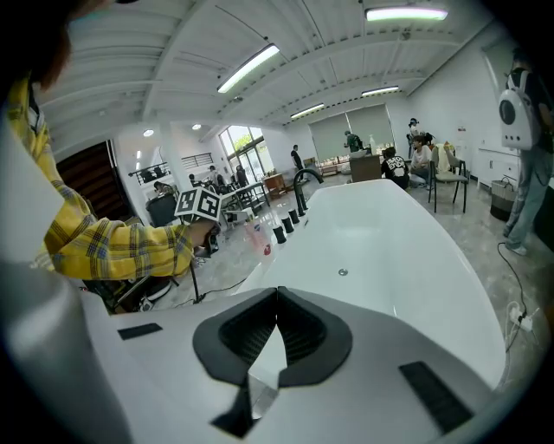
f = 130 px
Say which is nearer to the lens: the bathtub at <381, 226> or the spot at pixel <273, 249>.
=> the spot at pixel <273, 249>
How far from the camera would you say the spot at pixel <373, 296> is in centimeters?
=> 60.2 centimeters
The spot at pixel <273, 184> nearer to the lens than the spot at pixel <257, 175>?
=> yep
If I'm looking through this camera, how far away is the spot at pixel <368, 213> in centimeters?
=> 110.6 centimeters
